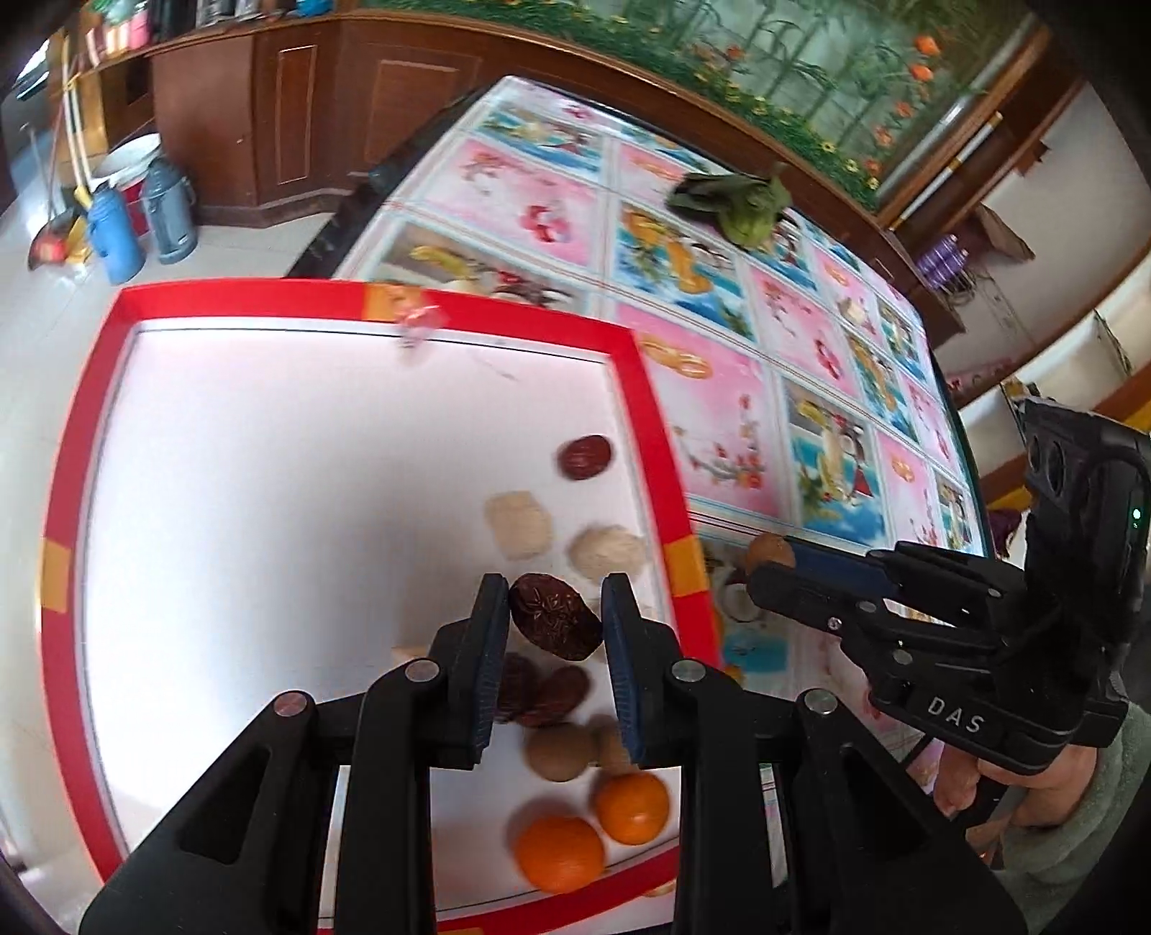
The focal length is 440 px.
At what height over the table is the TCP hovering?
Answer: Around 1.7 in.
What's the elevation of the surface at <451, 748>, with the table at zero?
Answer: Around 3.4 in.
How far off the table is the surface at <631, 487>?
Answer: Around 0.0 in.
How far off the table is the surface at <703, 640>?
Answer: Around 0.8 in.
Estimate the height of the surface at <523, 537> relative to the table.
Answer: Around 0.7 in.
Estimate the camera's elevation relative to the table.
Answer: Around 6.5 in.
